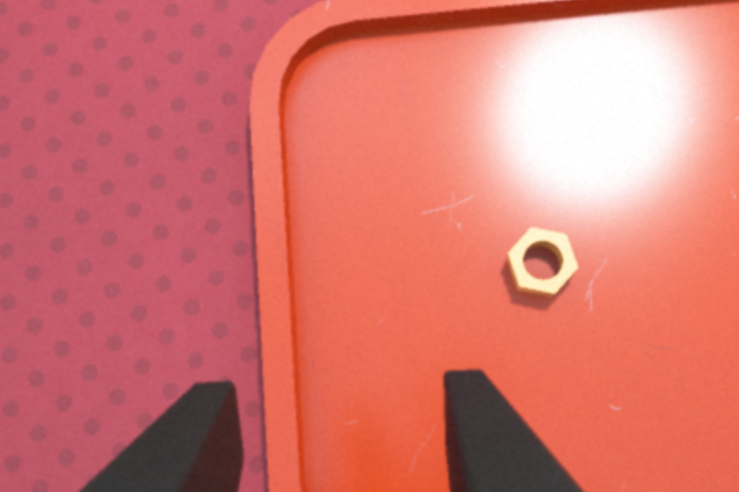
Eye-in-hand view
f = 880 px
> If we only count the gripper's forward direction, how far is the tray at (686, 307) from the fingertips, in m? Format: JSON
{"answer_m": 0.088}
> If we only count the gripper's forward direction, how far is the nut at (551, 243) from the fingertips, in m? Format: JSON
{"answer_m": 0.093}
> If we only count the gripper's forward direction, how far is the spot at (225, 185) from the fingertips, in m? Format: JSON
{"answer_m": 0.119}
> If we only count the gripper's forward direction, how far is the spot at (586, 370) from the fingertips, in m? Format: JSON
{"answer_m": 0.081}
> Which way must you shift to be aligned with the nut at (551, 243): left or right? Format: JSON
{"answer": "right"}
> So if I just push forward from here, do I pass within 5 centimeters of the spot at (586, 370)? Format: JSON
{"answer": false}
